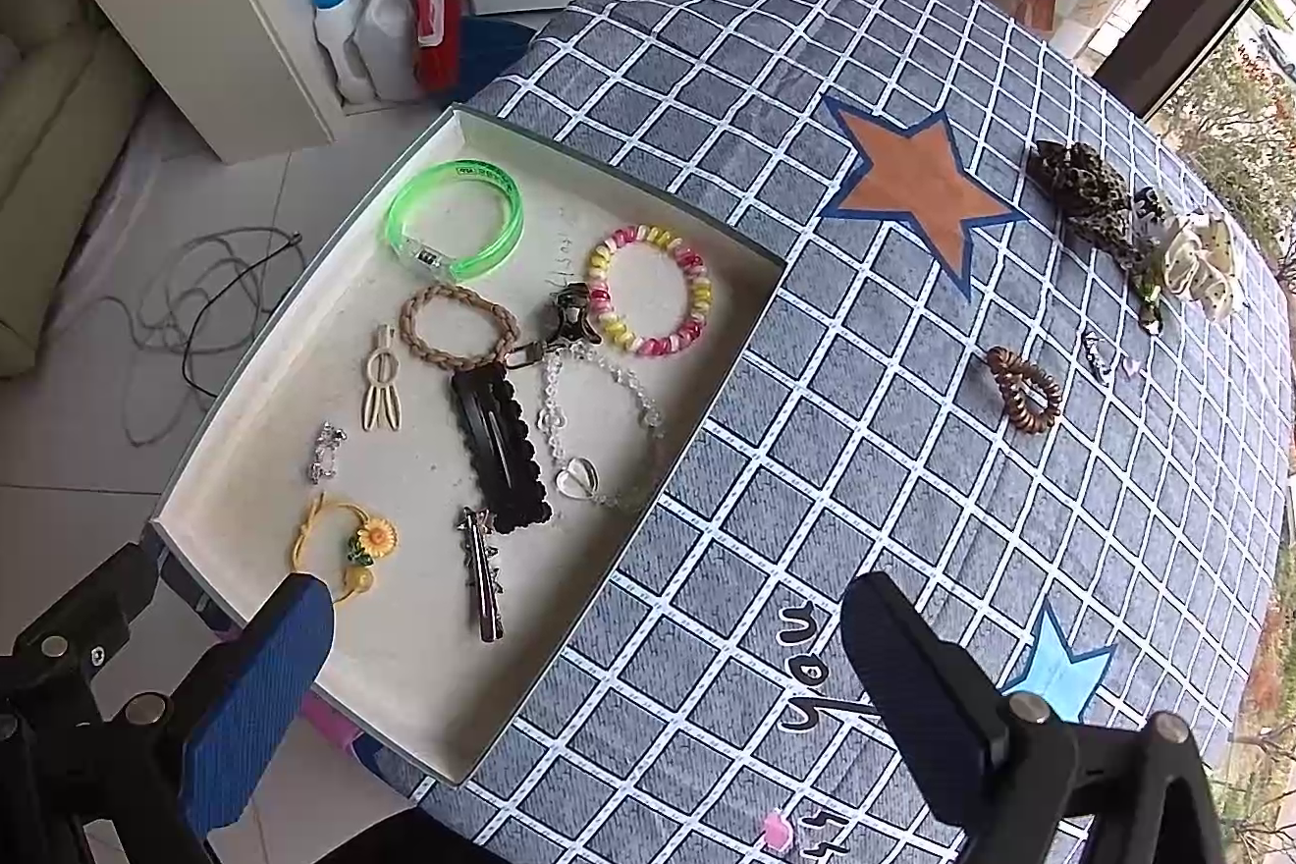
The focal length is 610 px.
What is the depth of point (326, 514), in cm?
28.5
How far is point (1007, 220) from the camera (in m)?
0.32
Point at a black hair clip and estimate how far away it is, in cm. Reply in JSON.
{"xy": [494, 426], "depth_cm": 28.8}
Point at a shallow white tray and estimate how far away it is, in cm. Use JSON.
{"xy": [412, 671], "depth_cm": 26.5}
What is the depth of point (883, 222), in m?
0.32
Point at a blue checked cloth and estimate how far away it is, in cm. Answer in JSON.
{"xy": [690, 710], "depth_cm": 25.9}
